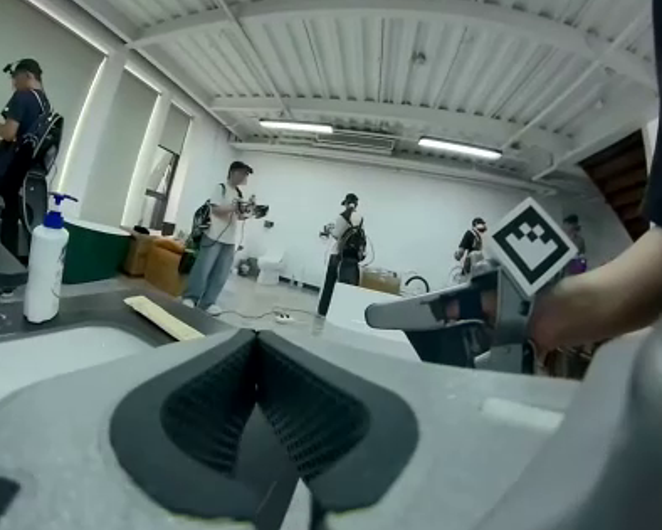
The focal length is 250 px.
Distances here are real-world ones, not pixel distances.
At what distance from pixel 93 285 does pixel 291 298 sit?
270.9 cm

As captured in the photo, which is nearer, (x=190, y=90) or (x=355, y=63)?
(x=355, y=63)

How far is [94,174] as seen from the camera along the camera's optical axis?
2035 millimetres

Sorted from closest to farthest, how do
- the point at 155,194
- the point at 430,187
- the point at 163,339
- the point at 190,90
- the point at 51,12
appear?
the point at 163,339 → the point at 51,12 → the point at 190,90 → the point at 155,194 → the point at 430,187

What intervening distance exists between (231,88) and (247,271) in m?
3.22

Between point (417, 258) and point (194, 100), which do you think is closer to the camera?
point (194, 100)

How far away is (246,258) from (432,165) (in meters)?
3.81

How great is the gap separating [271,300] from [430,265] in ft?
9.32

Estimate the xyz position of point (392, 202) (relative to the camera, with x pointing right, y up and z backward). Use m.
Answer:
(1.126, 1.077, -4.586)

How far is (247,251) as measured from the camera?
4.79m

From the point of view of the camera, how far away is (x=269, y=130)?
4213 mm

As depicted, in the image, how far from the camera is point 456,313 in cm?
22.8

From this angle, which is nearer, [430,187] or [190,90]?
[190,90]

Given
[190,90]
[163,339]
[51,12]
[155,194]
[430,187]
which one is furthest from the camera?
[430,187]

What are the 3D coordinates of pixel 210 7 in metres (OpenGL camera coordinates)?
(-1.009, 2.482, -1.474)

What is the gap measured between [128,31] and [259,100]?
85.56 inches

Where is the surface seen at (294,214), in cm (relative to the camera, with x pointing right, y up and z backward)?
(-65.6, 93.7, -469.3)

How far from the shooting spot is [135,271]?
2.43m

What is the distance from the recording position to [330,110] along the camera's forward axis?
323.5 cm

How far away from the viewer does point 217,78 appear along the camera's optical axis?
276.8cm

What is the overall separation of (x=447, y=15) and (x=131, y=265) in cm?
389.3

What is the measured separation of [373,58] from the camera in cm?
226.0

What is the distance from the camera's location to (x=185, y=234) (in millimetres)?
2637
